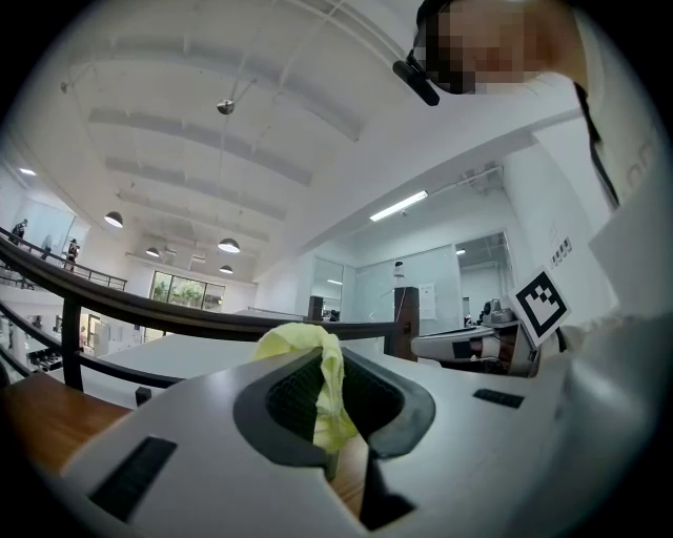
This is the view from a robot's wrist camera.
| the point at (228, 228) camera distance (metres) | 4.42 |
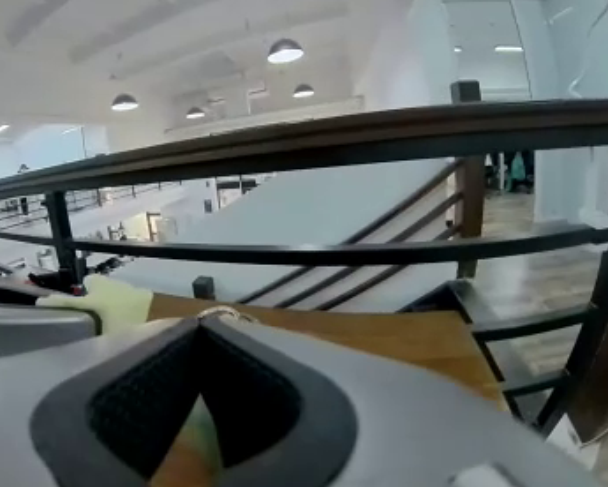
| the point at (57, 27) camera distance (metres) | 2.09 |
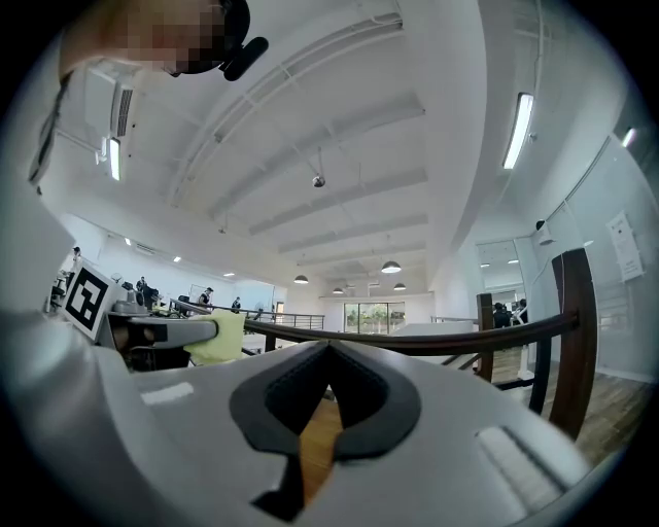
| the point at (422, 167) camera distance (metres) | 2.56 |
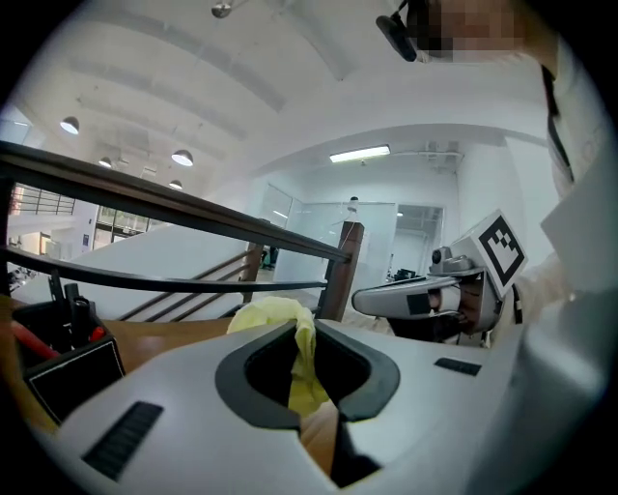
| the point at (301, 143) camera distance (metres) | 1.68 |
